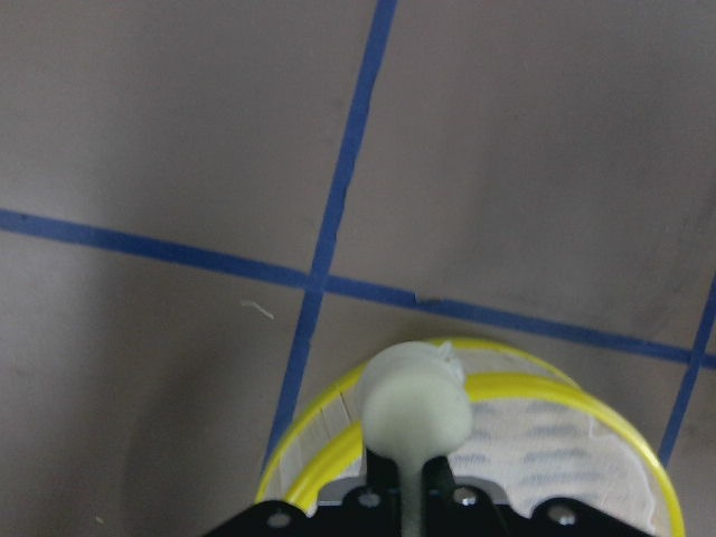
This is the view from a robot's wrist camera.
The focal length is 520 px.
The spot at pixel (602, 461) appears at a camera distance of 29 cm.
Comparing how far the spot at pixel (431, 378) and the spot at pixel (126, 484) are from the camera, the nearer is the spot at pixel (431, 378).
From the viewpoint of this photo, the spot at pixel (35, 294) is 25 cm away.
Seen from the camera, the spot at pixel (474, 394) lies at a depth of 25 cm.
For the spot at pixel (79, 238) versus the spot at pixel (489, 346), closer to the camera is the spot at pixel (79, 238).
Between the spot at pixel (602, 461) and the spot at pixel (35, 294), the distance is 31 cm.
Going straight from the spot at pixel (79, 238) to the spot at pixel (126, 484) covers 13 cm.
